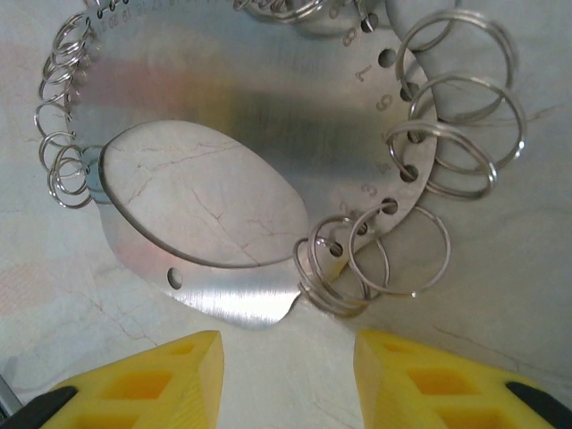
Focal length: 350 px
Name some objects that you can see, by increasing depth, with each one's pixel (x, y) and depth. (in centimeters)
- silver metal ring: [498, 32], 6.9 cm
- silver metal ring: [426, 128], 7.9 cm
- metal ring sizer plate: [318, 99], 9.4 cm
- silver metal ring: [71, 63], 16.8 cm
- silver metal ring: [60, 48], 17.3 cm
- silver metal ring: [59, 96], 18.0 cm
- silver metal ring: [49, 70], 18.2 cm
- silver metal ring: [59, 179], 18.7 cm
- silver metal ring: [49, 139], 19.2 cm

